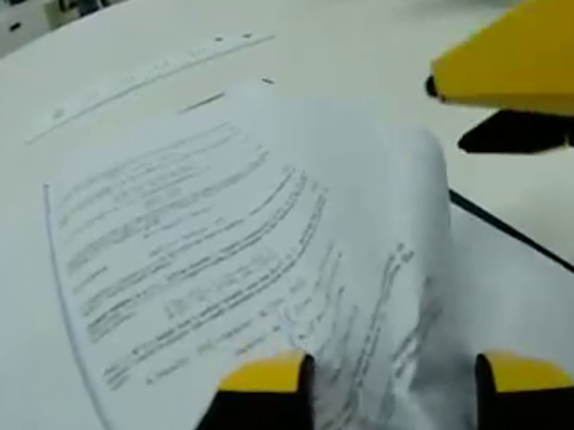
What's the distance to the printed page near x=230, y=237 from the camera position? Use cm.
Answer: 18 cm
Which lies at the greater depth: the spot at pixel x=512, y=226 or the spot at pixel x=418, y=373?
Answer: The spot at pixel x=512, y=226
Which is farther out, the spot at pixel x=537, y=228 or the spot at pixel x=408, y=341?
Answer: The spot at pixel x=537, y=228
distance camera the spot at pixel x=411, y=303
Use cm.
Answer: 13 cm
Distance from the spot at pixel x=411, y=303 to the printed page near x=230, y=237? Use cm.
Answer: 9 cm
